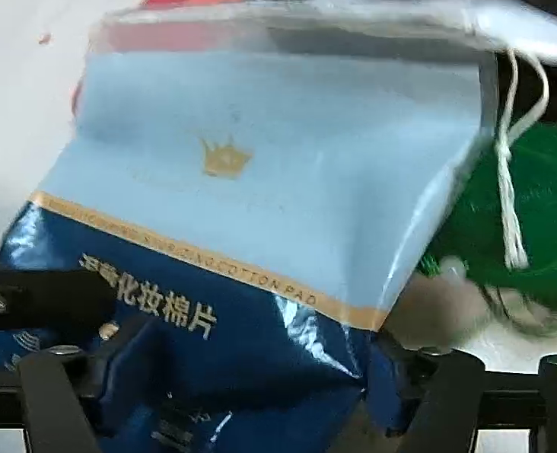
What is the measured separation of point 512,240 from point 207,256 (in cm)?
7.9

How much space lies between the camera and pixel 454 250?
15.1 cm

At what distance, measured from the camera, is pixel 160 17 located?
18.0 centimetres

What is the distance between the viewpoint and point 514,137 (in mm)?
145

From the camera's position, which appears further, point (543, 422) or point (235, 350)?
point (235, 350)

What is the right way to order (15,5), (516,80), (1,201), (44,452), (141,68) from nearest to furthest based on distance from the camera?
(44,452)
(516,80)
(141,68)
(1,201)
(15,5)

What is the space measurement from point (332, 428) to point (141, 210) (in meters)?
0.088

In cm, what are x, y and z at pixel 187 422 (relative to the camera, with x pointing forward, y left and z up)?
(13.1, 2.2, -4.8)

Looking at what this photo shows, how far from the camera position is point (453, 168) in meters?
0.142

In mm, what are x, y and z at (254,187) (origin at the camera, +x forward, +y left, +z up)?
(148, 6, 10)

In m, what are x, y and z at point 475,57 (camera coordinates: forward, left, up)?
(0.149, -0.056, 0.047)

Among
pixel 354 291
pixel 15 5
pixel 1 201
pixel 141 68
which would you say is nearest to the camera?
pixel 354 291

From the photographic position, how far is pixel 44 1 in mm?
421

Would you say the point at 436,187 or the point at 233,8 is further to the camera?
the point at 233,8

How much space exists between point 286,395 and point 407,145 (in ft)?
0.232

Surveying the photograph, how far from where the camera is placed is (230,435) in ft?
0.423

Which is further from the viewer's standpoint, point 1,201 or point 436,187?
point 1,201

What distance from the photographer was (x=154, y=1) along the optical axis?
1.169 ft

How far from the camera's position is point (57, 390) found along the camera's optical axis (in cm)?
8.0

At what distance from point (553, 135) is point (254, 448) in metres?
0.117

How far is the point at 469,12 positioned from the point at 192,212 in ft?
0.335

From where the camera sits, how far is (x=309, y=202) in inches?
5.50

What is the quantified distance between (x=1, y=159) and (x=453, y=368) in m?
0.300
